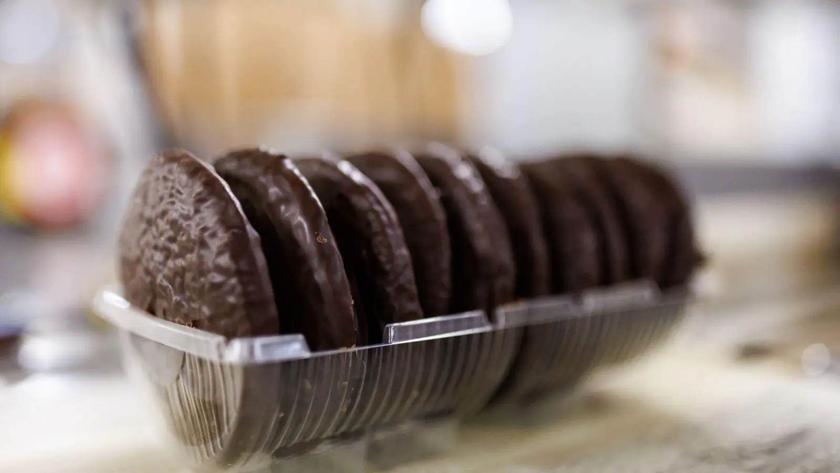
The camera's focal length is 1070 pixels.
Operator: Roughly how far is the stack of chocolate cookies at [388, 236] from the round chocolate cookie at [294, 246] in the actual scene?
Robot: That's roughly 1.1 in.
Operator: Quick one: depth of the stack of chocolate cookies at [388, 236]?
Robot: Looks like 11.5 in.
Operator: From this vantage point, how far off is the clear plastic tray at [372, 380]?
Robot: Somewhere near 11.4 in.
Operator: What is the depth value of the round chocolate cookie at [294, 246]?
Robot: 10.9 in from the camera.
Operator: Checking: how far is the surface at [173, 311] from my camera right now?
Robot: That's 11.3 in.
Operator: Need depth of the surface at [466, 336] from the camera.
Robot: About 12.1 in.
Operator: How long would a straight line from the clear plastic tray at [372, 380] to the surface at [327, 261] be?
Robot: Estimated: 1.5 in.
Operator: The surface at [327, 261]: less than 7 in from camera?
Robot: No.
